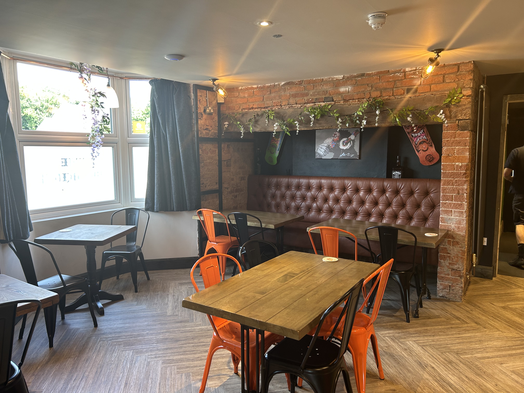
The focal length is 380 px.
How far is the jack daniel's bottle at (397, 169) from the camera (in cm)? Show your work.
Endpoints: (398, 155), (396, 178)
Physical span ≈ 30.1 cm
Span in pixels = √((398 − 396)² + (178 − 155)²) = 23 px
Depth = focal length × physical span ÷ span in pixels = 380 × 30.1 ÷ 23 = 497.3 cm
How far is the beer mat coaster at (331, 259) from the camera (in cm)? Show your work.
Endpoints: (322, 259), (338, 259)
Physical span ≈ 12.7 cm
Span in pixels = 338 − 322 = 16 px
Depth = focal length × physical span ÷ span in pixels = 380 × 12.7 ÷ 16 = 301.6 cm
